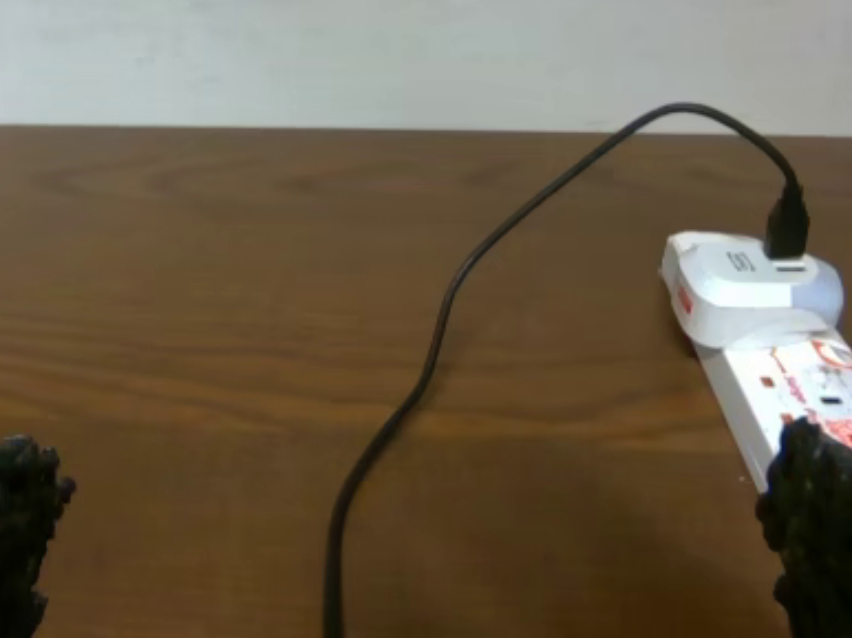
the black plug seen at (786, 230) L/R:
Right.
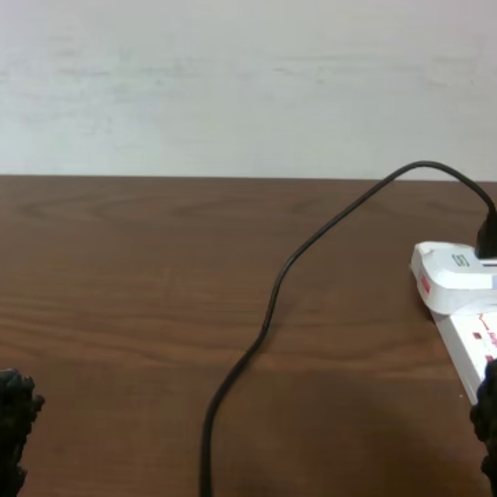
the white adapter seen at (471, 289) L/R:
Right.
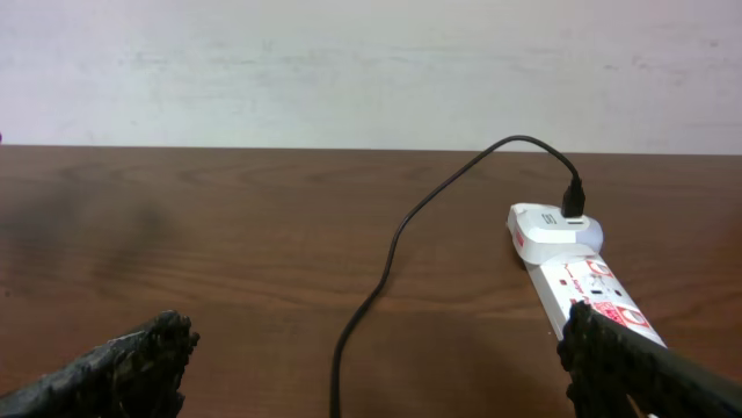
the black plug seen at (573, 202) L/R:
Right.
